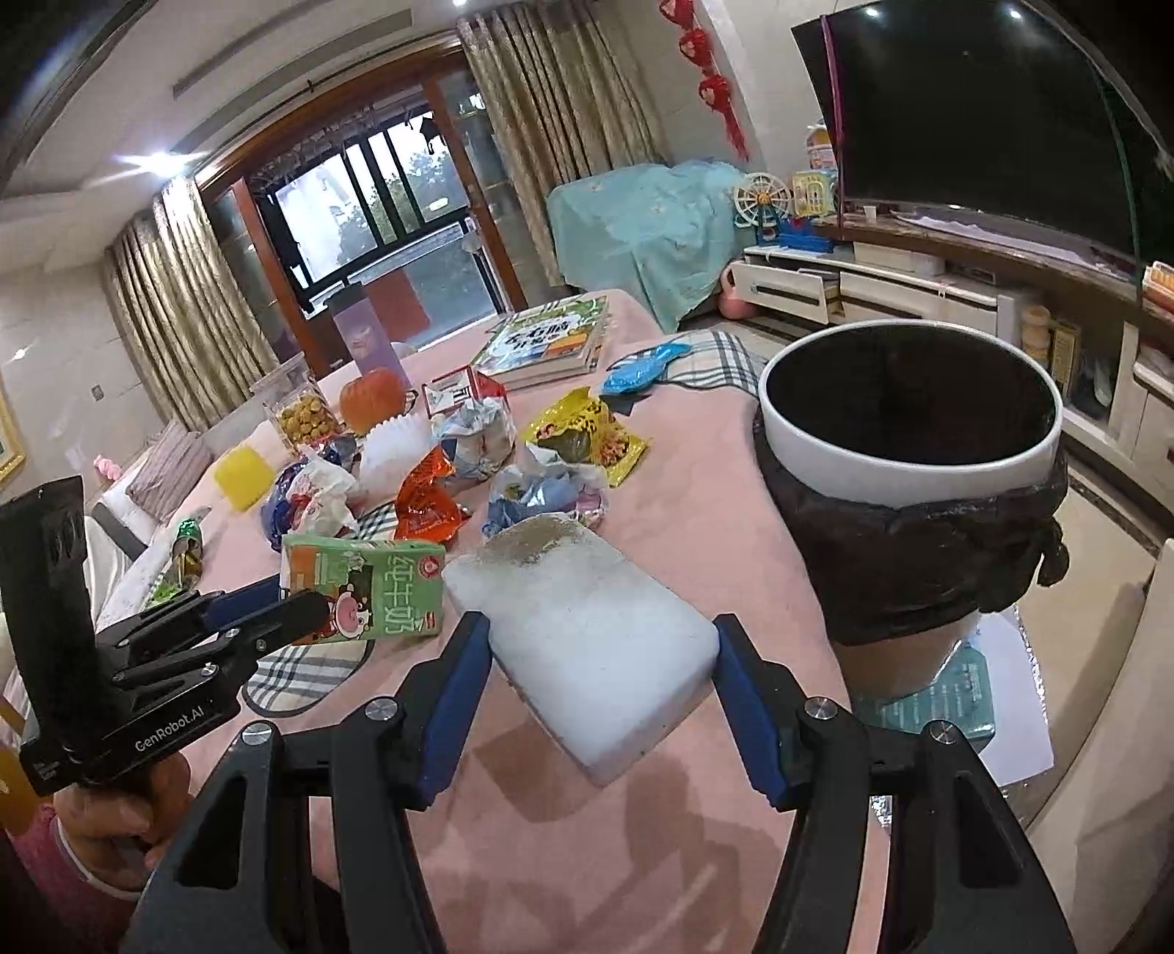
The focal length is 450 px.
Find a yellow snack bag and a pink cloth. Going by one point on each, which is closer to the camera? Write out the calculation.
Yellow snack bag: pixel (580, 428), depth: about 25.3 cm
Pink cloth: pixel (536, 859), depth: about 11.7 cm
Depths: 11.7 < 25.3
Closer to the camera: pink cloth
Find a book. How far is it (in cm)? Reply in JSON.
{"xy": [548, 343], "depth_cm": 47.5}
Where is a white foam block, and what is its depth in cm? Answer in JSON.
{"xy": [605, 654], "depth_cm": 10.0}
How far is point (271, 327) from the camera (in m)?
2.139
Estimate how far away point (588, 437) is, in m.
0.257
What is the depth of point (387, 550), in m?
0.197
